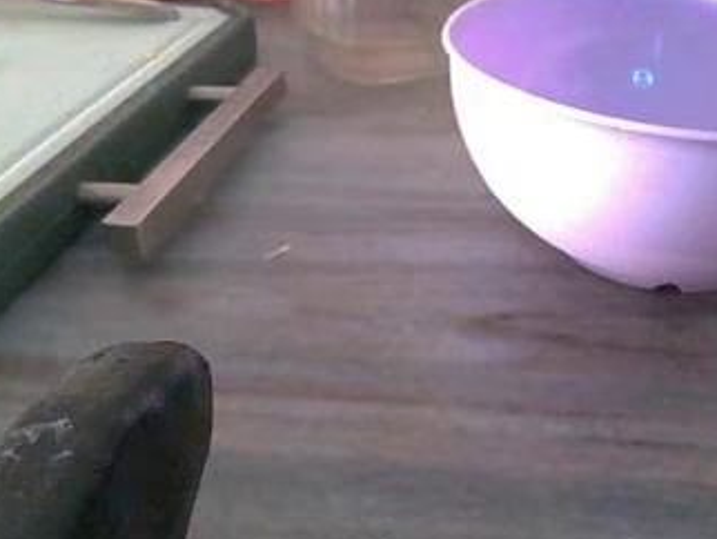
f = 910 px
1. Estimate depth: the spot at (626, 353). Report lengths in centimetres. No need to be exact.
23 centimetres, roughly.
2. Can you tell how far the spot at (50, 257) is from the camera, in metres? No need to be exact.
That's 0.27 metres.
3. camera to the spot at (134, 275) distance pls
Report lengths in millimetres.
It's roughly 265 millimetres from the lens.
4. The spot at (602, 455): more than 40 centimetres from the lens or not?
No.
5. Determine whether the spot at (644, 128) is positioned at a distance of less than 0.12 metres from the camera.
No.
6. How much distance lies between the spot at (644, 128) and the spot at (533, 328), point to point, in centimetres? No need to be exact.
I'd say 6 centimetres.
